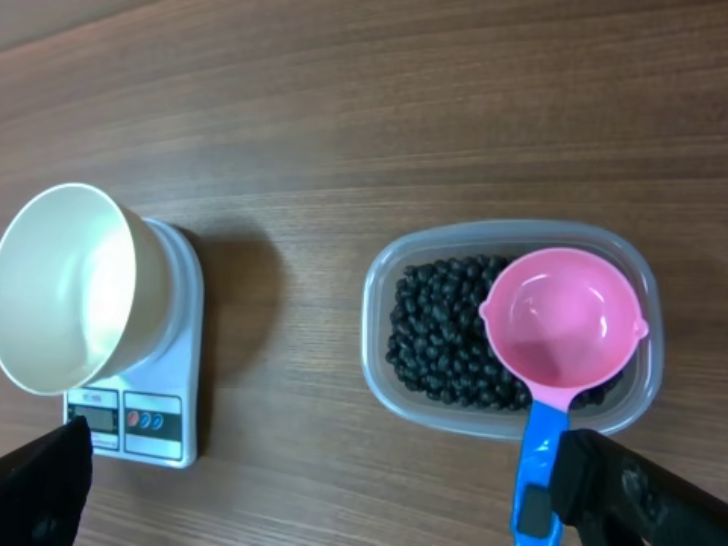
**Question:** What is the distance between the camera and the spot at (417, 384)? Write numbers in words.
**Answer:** Thirty-one centimetres

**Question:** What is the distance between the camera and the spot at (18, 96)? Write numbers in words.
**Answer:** Fifty-eight centimetres

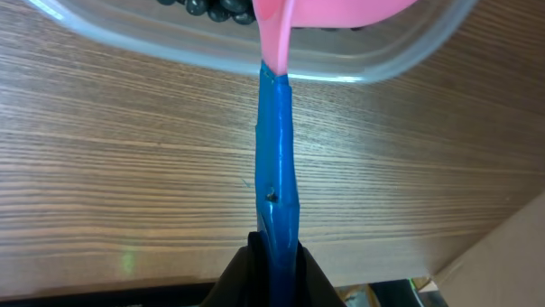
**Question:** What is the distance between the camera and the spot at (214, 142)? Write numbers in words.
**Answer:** Twenty-two centimetres

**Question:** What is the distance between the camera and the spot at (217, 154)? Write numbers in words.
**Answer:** Twenty-three centimetres

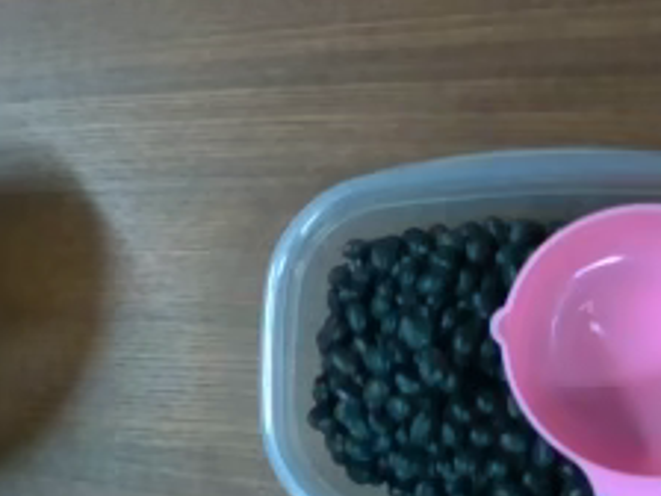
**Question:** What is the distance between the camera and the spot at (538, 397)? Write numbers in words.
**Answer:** Twenty-eight centimetres

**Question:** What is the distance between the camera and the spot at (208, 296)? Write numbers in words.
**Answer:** Thirty-nine centimetres

